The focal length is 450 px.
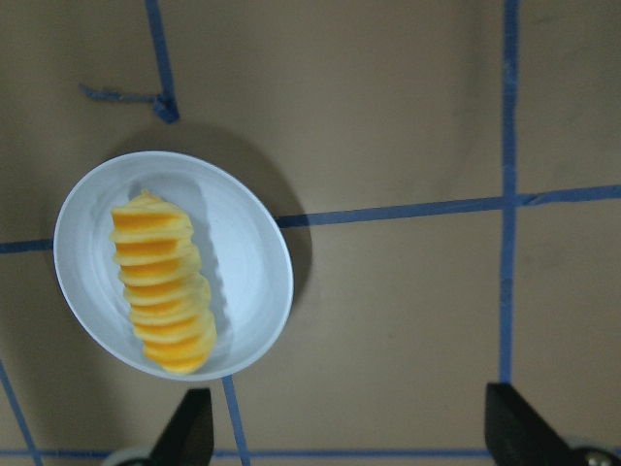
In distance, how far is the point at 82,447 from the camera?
47.6 cm

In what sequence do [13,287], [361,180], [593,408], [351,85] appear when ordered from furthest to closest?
[13,287]
[593,408]
[361,180]
[351,85]

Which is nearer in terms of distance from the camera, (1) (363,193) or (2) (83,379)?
(1) (363,193)

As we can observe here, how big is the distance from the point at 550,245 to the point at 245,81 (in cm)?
25.7

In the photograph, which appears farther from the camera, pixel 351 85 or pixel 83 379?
pixel 83 379

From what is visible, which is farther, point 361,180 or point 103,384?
point 103,384

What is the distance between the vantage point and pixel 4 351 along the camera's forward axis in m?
0.446

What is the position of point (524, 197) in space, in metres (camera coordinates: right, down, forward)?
(0.155, -0.026, 0.330)

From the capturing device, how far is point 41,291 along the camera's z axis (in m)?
0.416

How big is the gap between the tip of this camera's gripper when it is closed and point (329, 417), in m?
0.284

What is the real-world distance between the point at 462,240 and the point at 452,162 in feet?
0.201

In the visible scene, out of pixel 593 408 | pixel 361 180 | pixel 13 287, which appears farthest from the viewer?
pixel 13 287

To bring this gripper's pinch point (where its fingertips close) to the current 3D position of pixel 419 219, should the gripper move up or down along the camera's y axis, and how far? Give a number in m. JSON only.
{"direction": "up", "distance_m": 0.068}

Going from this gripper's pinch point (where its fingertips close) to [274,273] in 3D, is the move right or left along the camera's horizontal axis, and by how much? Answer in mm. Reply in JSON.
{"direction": "left", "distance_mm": 43}

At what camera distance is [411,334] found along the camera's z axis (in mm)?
380

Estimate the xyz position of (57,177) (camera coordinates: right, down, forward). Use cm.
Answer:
(-21.2, -4.7, 37.5)

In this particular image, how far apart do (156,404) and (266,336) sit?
6.18 inches

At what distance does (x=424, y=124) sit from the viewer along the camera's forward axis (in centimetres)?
32.3

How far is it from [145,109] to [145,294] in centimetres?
14.2

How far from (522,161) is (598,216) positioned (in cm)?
7.0

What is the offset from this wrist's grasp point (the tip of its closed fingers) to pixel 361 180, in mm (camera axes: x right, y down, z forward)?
(25, -98, 182)

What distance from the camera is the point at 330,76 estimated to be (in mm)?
320

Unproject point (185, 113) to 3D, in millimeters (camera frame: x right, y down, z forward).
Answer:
(-96, -91, 342)

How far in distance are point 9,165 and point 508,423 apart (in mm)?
413

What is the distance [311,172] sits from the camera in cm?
34.5

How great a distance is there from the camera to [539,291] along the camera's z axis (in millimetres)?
353

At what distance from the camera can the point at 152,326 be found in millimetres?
356
